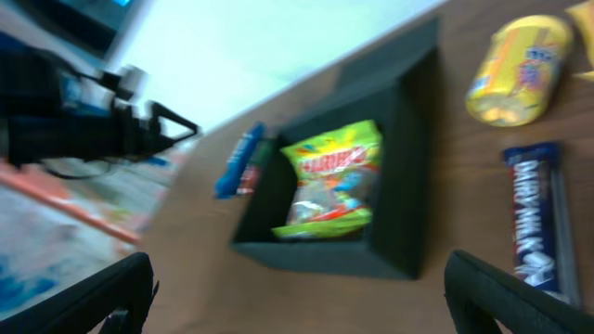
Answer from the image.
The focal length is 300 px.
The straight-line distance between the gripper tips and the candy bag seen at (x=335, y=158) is 11.9in.
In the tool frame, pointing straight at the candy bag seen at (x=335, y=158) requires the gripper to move down.
